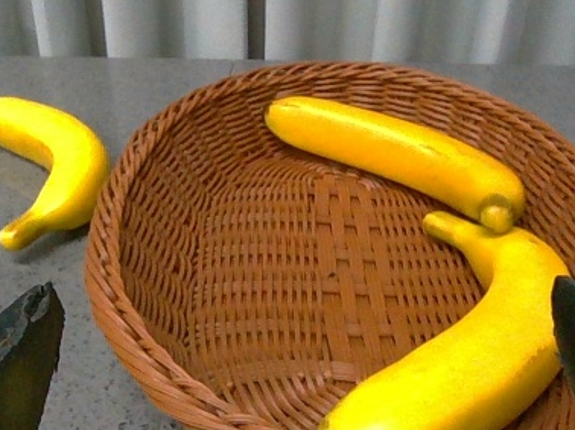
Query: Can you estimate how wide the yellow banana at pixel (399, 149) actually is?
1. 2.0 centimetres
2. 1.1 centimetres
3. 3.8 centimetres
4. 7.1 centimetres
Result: 3.
